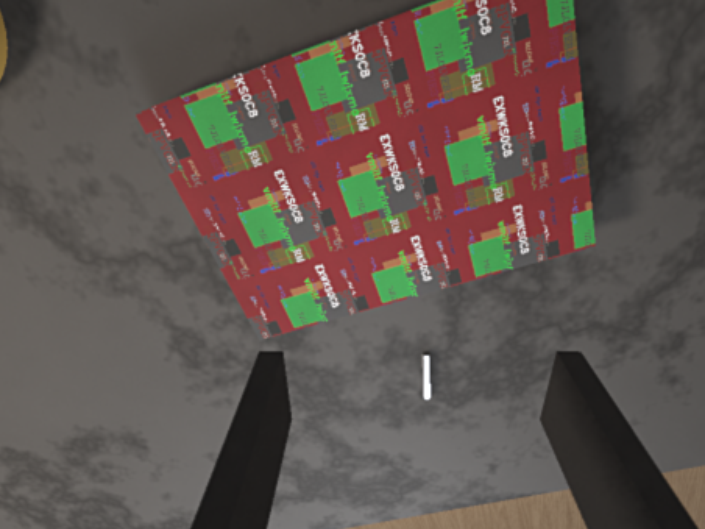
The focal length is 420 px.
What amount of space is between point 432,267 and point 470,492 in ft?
0.822

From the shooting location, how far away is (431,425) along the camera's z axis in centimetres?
34.6

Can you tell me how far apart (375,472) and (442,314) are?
6.80 inches

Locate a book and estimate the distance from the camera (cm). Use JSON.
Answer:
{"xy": [392, 155], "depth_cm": 22.8}

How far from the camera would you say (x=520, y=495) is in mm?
382

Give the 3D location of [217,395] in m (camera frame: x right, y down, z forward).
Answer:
(-0.105, 0.104, 0.338)

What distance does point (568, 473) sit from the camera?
9.1cm

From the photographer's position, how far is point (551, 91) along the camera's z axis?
0.210 m

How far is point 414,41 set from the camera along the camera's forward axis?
203 millimetres

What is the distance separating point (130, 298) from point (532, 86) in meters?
0.284

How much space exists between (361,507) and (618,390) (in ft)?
0.823

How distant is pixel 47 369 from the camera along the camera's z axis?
33.2 cm

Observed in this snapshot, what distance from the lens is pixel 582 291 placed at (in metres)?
0.285

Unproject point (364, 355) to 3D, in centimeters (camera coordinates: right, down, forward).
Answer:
(1.0, 6.8, 31.6)

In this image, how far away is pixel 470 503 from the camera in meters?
0.389
